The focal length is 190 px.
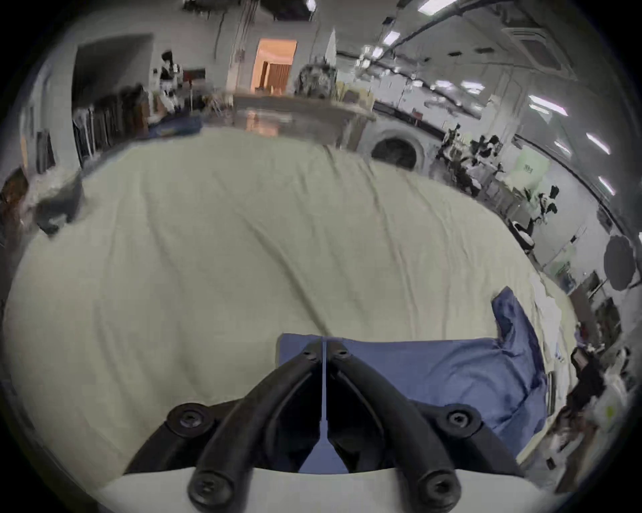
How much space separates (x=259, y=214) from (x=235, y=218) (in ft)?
0.139

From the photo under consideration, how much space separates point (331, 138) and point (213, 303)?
1328 millimetres

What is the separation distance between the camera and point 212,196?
0.309 metres

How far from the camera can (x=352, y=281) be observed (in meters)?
0.272

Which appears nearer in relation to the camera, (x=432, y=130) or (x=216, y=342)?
(x=216, y=342)

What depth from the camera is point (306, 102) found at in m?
0.804

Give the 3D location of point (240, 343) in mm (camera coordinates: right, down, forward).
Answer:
(-86, 92, 178)

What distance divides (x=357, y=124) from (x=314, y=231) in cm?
113.7

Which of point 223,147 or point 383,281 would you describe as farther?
point 223,147

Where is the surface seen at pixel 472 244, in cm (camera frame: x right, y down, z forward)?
(45.7, -3.7, 45.8)

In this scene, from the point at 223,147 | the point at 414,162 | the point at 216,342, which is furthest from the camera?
the point at 414,162

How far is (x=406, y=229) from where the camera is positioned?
40.1 centimetres

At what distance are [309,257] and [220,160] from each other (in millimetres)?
373

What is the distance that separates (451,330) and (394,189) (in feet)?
1.423

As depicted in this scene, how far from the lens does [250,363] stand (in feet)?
0.554

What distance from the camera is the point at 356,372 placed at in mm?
76

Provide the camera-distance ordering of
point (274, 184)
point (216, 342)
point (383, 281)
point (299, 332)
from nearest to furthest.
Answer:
1. point (216, 342)
2. point (299, 332)
3. point (383, 281)
4. point (274, 184)

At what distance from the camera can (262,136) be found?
2.032 feet

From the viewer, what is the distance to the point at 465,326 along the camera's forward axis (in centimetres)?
26.9

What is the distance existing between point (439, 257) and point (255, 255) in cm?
37.0

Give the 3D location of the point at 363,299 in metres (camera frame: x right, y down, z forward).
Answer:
(0.059, 0.059, 0.257)

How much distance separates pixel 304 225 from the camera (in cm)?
32.1

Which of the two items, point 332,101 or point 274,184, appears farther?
point 332,101
